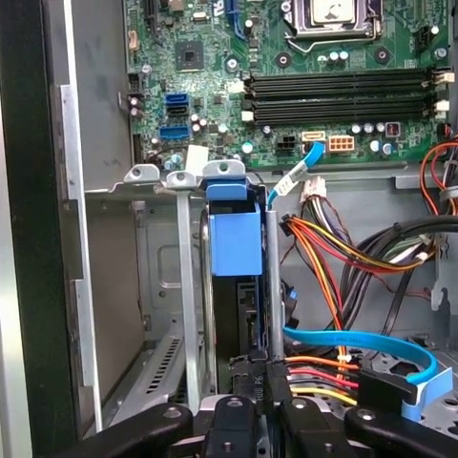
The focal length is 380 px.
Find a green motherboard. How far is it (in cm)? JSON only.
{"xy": [251, 80], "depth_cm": 27.9}
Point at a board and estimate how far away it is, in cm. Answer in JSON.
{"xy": [159, 71], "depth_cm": 29.3}
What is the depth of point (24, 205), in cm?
14.4
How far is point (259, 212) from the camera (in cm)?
16.0
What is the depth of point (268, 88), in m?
0.29
